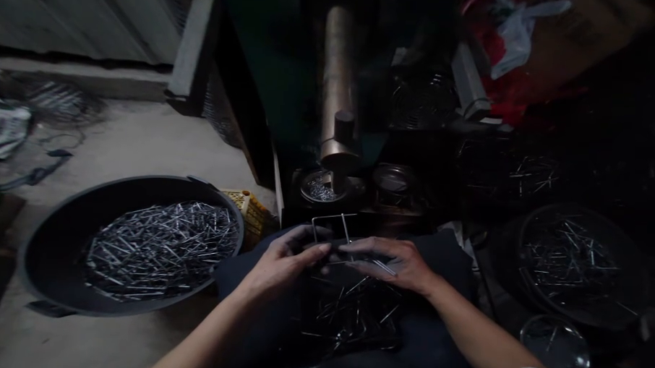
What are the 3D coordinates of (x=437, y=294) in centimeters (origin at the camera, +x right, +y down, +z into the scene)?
(14.7, 19.7, 26.1)

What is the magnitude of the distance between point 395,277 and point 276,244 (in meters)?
0.17

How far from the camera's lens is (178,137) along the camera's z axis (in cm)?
123.1

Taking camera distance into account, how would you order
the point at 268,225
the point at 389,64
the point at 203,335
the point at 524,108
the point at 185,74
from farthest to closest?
the point at 268,225
the point at 524,108
the point at 389,64
the point at 185,74
the point at 203,335

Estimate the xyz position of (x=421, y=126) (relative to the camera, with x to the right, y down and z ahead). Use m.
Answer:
(0.220, -0.175, 0.537)

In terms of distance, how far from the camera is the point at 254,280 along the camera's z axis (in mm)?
256

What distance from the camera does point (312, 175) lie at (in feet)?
2.72

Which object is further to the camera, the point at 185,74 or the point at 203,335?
the point at 185,74

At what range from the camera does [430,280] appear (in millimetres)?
267

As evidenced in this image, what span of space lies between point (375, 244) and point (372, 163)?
54.8cm

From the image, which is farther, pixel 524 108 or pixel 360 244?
pixel 524 108

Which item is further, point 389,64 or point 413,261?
point 389,64

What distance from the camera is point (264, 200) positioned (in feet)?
3.48

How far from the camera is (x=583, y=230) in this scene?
50.3 cm

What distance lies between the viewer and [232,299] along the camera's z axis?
0.25 meters

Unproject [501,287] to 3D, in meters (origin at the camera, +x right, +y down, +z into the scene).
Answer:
(0.488, 0.384, 0.522)

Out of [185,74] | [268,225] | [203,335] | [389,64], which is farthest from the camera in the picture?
[268,225]

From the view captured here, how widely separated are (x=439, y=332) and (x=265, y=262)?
1.049ft

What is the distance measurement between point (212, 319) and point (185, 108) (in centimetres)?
32.7

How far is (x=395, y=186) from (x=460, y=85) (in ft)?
1.81

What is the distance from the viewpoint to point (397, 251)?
266 mm

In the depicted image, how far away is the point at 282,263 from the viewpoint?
10.30 inches

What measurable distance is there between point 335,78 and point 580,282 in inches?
29.63
